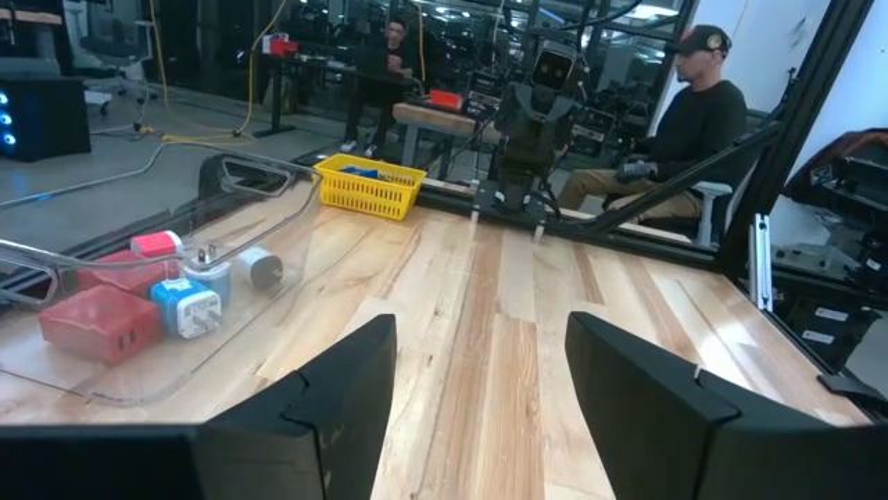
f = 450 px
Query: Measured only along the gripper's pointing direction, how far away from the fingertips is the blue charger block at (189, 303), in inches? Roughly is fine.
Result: 8 in
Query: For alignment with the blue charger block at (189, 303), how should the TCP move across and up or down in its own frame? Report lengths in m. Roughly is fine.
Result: left: 0.20 m, down: 0.09 m
